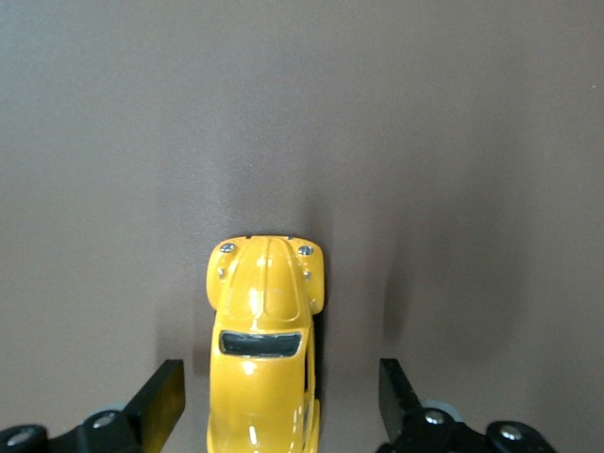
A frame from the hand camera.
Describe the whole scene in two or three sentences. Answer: A shiny yellow toy car sits on a plain grey surface, with its rear cut off by the bottom edge of the photo. Two black gripper fingers with silver screws reach in from the lower corners, one on each side of the car. The rest of the surface is mostly empty, with soft shadows and reflections.
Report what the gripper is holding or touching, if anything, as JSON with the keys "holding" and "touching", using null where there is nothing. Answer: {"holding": null, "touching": null}
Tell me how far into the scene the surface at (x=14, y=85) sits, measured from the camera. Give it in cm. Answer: 16.3 centimetres
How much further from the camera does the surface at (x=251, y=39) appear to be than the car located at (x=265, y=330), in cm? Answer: 2.9 centimetres
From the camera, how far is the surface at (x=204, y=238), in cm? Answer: 16.3 centimetres
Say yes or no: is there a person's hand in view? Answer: No, there isn't.
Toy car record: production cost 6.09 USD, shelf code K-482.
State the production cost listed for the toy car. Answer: 6.09 USD
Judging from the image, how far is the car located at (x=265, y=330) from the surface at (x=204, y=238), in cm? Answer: 5.5 centimetres
